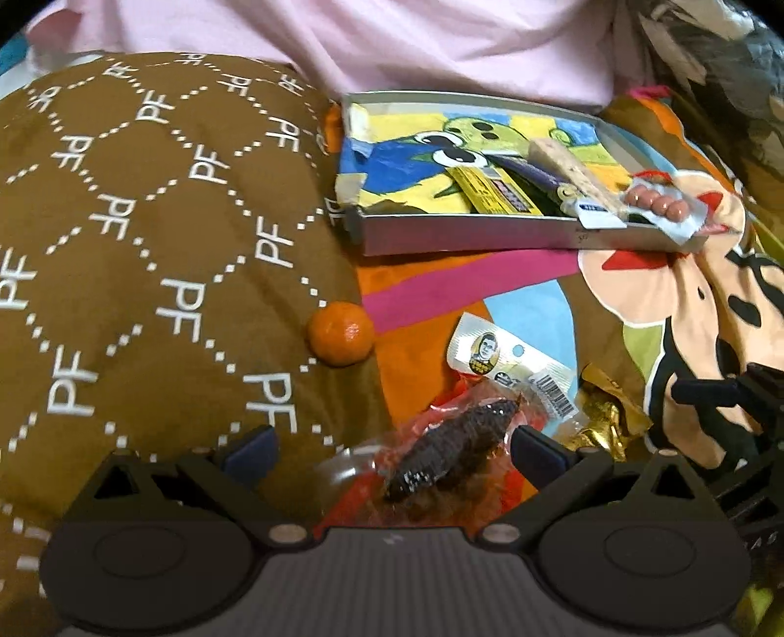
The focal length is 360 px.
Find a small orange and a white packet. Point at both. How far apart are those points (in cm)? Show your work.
Small orange: at (342, 333), depth: about 19.5 cm
White packet: at (508, 361), depth: about 20.8 cm
Offset across the image: about 9.7 cm
Depth offset = 20.8 - 19.5 = 1.3 cm
Straight-line distance = sqrt(offset across the image^2 + depth offset^2) = sqrt(9.7^2 + 1.3^2) = 9.8 cm
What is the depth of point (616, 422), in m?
0.193
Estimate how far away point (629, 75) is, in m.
0.404
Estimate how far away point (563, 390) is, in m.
0.204
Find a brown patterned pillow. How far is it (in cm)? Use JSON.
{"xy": [147, 221], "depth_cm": 16.8}
